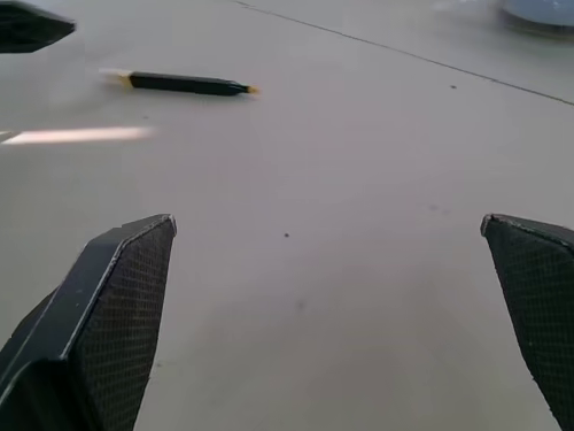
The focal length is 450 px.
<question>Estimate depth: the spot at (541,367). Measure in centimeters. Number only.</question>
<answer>8</answer>
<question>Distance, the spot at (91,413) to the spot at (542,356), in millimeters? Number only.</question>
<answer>76</answer>
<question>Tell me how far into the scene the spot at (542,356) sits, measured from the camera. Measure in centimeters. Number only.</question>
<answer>8</answer>
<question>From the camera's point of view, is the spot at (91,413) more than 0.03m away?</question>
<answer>Yes</answer>
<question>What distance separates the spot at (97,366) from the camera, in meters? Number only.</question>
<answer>0.06</answer>
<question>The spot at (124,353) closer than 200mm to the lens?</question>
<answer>Yes</answer>
